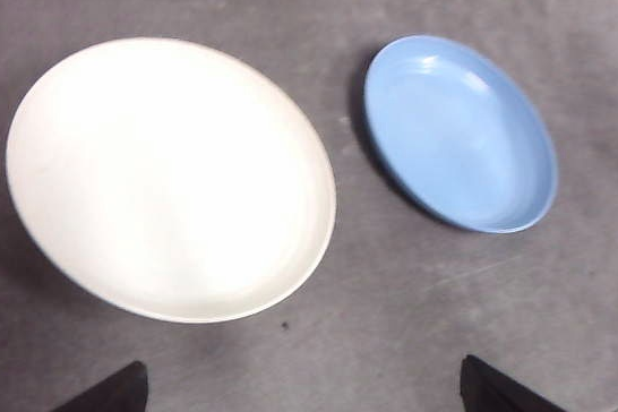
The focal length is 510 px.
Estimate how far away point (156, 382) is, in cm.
29.1
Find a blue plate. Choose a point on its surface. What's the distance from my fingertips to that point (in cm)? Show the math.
Where the fingertips would meet: pixel (310, 373), depth: about 12.3 cm
Blue plate: pixel (461, 134), depth: about 47.7 cm
Ahead = object depth - fingertip depth = 47.7 - 12.3 = 35.4 cm
Right of the fingertips: about 14.2 cm
Down from the fingertips: about -13.7 cm
Distance = sqrt(ahead^2 + right^2 + down^2) = sqrt(35.4^2 + 14.2^2 + (-13.7)^2) = 40.5 cm
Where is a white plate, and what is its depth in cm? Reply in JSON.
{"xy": [171, 180], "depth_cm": 34.2}
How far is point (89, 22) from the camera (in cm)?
36.6
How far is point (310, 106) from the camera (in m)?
0.420
